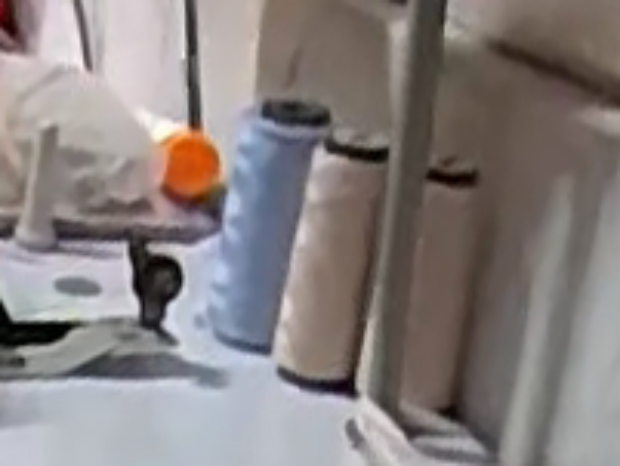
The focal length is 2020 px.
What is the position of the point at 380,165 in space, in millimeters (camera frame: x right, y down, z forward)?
(31, -30, 903)

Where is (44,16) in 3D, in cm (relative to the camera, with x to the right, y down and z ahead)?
(-21.1, -17.3, 160.6)

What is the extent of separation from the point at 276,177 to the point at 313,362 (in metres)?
0.093

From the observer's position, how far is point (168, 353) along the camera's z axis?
929mm

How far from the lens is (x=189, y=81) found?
1.369m

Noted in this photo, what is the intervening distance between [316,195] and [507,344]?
10.9cm

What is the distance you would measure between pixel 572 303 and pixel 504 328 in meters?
0.041

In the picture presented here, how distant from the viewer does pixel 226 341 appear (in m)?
0.987

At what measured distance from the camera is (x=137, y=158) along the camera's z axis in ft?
3.678

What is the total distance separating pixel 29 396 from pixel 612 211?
0.859 feet

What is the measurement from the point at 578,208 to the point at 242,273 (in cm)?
18.8

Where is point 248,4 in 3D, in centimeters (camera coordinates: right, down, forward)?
(-3.6, -13.4, 119.3)

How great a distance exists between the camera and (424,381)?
911mm

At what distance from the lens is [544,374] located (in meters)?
0.890

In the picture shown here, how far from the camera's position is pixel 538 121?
0.918 metres

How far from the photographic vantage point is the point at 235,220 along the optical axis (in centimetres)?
98.0

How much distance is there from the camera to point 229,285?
3.258 ft
